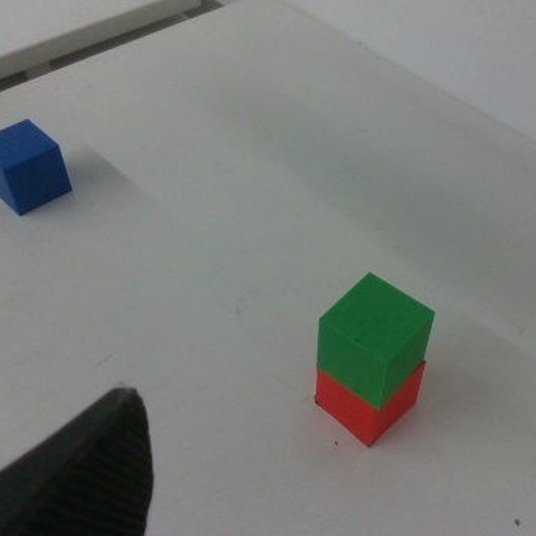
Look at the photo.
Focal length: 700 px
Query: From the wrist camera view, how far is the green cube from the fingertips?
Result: ~293 millimetres.
